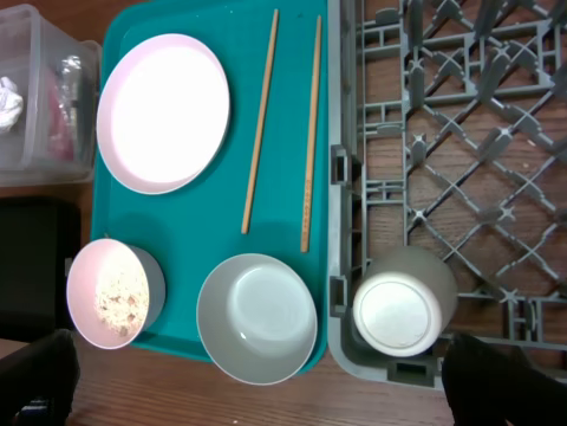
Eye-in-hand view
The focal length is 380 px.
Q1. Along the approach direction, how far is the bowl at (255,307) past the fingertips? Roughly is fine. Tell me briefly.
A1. It's 246 millimetres.

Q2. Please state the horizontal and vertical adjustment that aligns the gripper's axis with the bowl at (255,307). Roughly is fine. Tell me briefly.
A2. It's 5 millimetres left and 182 millimetres down.

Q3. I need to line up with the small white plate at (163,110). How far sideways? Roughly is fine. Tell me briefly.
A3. Just about 116 millimetres left.

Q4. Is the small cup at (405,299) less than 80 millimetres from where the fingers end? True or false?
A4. False

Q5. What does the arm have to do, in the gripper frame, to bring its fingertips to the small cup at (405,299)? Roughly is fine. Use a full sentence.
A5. The gripper should go 91 millimetres right, 79 millimetres down and 124 millimetres forward.

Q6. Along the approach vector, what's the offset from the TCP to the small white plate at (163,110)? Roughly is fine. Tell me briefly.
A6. 392 millimetres along the approach axis.

